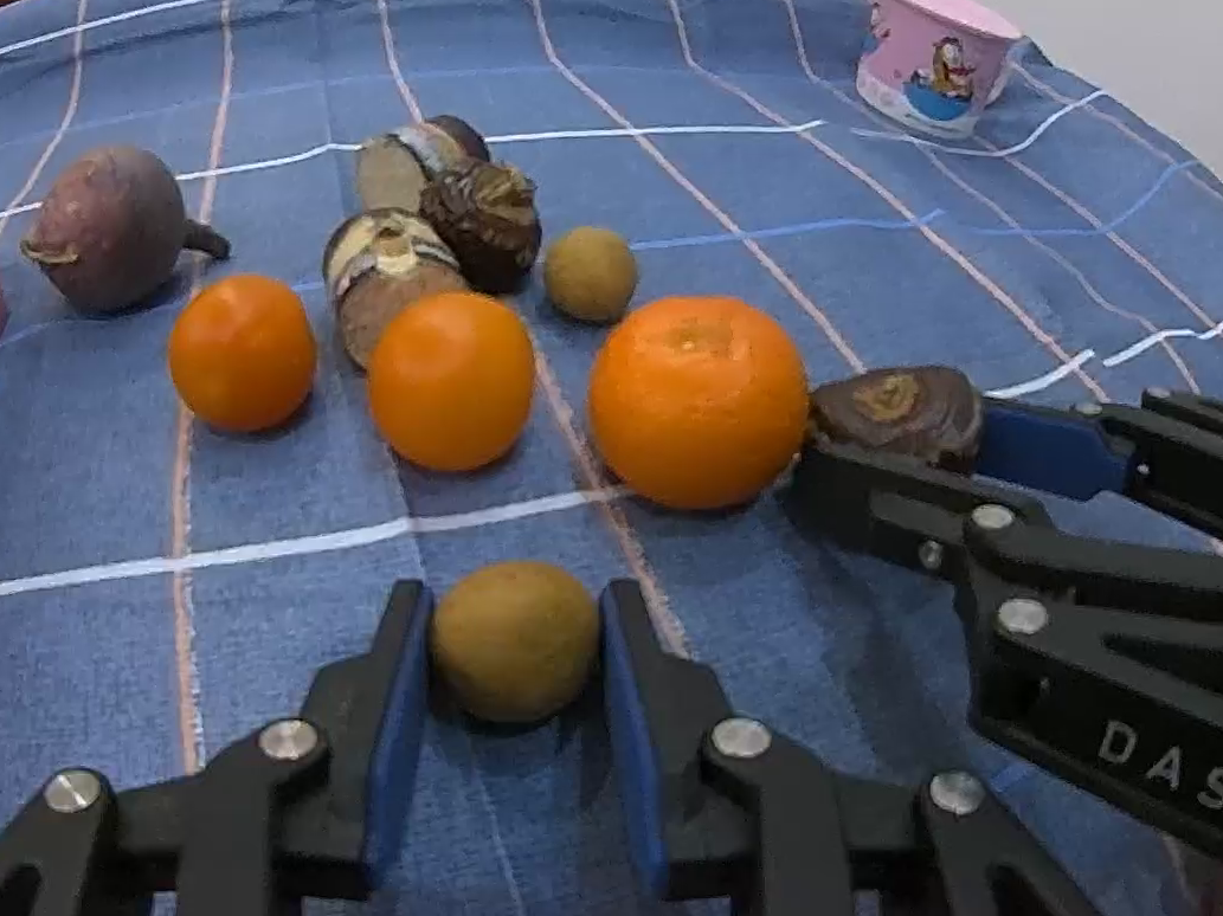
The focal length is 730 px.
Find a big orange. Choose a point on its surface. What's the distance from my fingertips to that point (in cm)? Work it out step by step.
Where the fingertips would meet: at (513, 609), depth ≈ 13.1 cm
Big orange: at (696, 401), depth ≈ 13.1 cm
Forward = object depth − fingertip depth = 13.1 − 13.1 = 0.0 cm
Right of the fingertips ≈ 3.4 cm
Down from the fingertips ≈ -3.8 cm
Distance = √(forward² + right² + down²) = √(0.0² + 3.4² + (-3.8)²) = 5.1 cm
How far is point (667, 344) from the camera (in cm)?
13.7
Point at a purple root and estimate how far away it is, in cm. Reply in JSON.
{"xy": [108, 245], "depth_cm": 16.7}
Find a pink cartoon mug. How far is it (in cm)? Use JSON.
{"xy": [939, 73], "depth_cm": 33.8}
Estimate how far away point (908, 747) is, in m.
0.111
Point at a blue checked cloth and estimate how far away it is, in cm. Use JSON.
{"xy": [951, 227], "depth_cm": 25.0}
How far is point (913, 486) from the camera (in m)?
0.116
